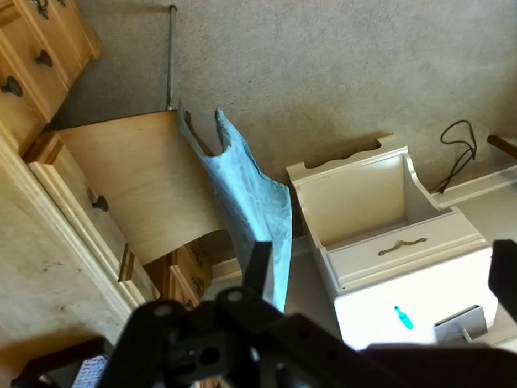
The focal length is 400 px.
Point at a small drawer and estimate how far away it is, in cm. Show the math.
Location: (435, 235)
Opposite edges: (332, 269), (471, 224)
Apparent size = sqrt((471 - 332)^2 + (269 - 224)^2) = 146 px
Real size: about 40.9 cm
Distance = focal length * real size / apparent size = 400 * 40.9 / 146 = 112.1 cm
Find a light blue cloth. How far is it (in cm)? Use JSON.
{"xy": [246, 203], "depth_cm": 63.2}
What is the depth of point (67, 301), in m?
0.696
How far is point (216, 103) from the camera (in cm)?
132.3
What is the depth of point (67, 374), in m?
0.772
